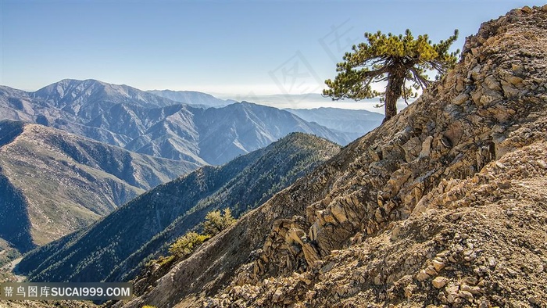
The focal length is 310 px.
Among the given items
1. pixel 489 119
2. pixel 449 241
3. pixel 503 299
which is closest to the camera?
pixel 503 299

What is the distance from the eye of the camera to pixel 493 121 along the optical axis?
12.6 meters

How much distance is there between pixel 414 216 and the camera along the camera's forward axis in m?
9.92

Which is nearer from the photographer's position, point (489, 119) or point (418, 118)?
point (489, 119)

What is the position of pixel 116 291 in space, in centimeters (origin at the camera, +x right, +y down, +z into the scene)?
(-1590, 1391, 3177)

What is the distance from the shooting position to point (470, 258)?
720 centimetres

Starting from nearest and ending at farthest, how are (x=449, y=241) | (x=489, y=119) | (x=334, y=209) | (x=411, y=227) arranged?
1. (x=449, y=241)
2. (x=411, y=227)
3. (x=489, y=119)
4. (x=334, y=209)

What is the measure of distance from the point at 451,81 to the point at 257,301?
15133mm

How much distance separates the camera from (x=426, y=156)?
14008 millimetres

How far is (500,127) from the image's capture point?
11.8 m

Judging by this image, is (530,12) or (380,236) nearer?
(380,236)

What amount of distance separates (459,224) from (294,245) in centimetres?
927

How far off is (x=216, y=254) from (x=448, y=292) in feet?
83.3

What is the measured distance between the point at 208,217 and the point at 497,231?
5070cm

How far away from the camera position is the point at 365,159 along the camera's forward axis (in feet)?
61.8

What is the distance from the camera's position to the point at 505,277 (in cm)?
659

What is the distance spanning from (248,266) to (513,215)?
1485 cm

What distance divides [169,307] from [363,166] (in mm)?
20026

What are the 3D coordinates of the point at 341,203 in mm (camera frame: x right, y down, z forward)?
(3378, 2452, 15469)

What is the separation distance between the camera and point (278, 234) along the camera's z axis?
18.0 m

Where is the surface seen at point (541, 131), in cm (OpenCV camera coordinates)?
(904, -75, 1055)

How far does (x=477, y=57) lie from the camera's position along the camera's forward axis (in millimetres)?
15938
